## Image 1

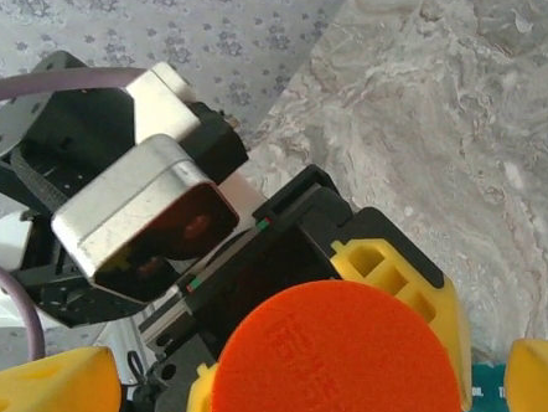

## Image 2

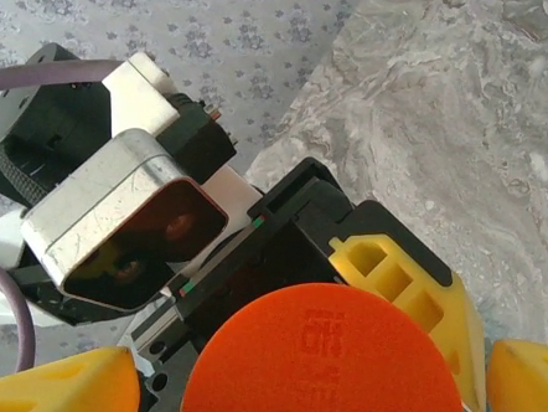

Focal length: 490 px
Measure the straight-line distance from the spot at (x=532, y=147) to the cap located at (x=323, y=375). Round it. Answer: Around 42 centimeters, point to point.
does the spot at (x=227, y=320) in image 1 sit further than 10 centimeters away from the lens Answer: yes
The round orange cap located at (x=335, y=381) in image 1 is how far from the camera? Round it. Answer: About 9 centimeters.
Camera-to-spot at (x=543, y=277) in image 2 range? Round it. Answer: The depth is 38 centimeters.
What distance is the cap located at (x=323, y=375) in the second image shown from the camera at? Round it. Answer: Looks like 8 centimeters.
